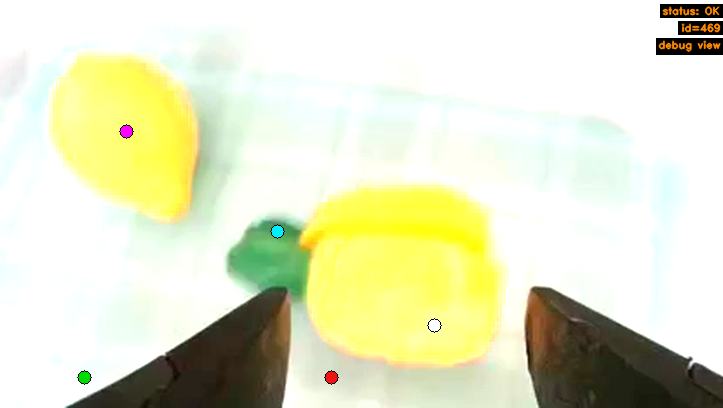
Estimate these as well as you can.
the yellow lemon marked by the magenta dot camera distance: 16.8 centimeters.
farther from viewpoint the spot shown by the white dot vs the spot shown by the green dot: The spot shown by the green dot.
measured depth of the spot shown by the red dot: 17.3 centimeters.
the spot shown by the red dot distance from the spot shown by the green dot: 8.0 centimeters.
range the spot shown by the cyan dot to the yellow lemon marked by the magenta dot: 5.5 centimeters.
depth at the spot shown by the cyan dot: 16.5 centimeters.
